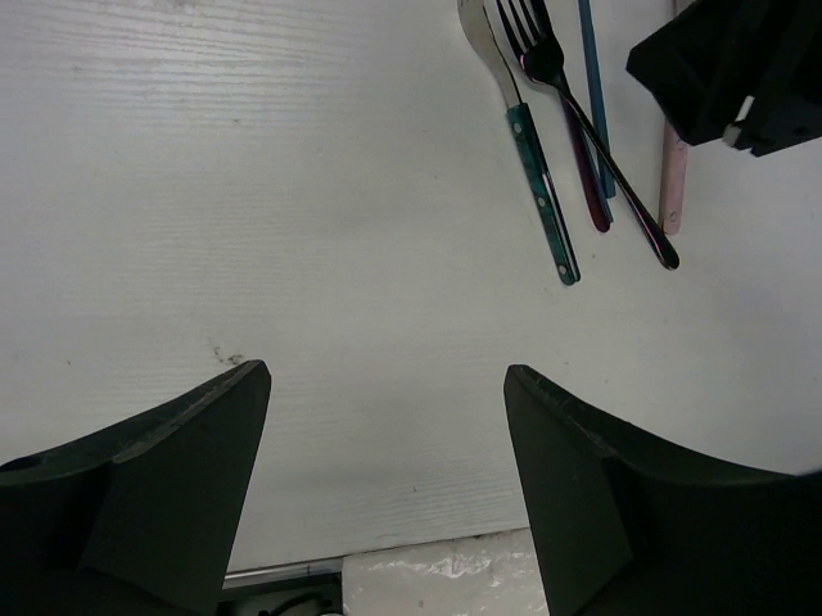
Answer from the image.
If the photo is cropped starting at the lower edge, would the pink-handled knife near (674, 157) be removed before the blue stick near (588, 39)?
yes
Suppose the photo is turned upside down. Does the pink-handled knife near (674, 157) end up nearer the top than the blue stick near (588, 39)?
yes
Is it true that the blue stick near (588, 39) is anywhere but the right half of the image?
no
